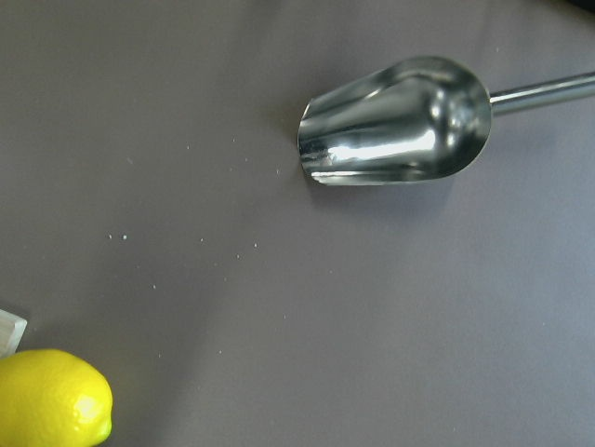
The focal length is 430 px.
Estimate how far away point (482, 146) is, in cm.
32.7
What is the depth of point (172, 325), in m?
0.335
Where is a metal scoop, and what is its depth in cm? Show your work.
Location: (412, 121)
Endpoints: (438, 57), (457, 172)
Size in the image = sqrt((457 - 438)^2 + (172 - 57)^2) = 117 px
True size ≈ 9.0 cm
Distance = focal length * true size / size in the image = 430 * 9.0 / 117 = 33.1 cm
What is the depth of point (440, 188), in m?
0.365
